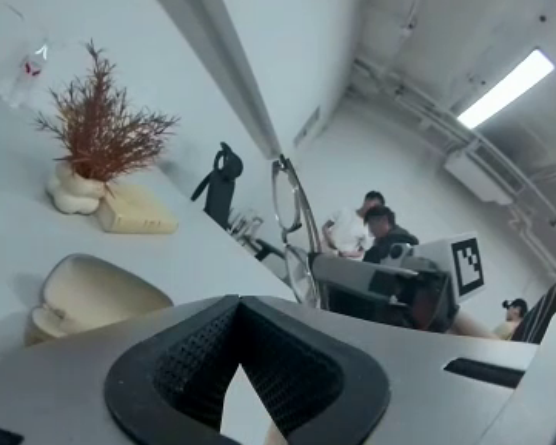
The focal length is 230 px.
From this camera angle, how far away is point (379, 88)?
2.75 meters

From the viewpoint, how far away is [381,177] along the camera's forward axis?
129.89 inches

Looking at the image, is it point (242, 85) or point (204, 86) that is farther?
point (242, 85)

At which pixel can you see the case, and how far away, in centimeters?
(93, 296), 21.9 centimeters

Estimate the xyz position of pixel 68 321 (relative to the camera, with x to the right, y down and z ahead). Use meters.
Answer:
(-0.211, 0.115, 0.181)

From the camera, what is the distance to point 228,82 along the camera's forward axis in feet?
3.97

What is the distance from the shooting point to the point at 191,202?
40.66 inches

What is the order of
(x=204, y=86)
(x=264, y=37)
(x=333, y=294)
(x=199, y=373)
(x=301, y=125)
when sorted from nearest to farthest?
1. (x=199, y=373)
2. (x=333, y=294)
3. (x=264, y=37)
4. (x=204, y=86)
5. (x=301, y=125)

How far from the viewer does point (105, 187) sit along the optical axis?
35.8cm

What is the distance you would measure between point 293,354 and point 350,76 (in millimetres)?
3654

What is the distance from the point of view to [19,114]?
351mm

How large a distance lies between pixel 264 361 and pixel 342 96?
3907 mm

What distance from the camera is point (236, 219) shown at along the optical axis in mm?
2893

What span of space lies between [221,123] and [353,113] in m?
2.62

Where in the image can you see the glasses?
(293, 214)

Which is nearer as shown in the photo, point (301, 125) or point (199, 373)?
point (199, 373)

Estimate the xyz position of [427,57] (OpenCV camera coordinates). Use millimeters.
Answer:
(1728, -1697, 2022)

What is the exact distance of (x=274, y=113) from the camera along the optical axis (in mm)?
1690

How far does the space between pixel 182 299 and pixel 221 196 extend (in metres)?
0.89
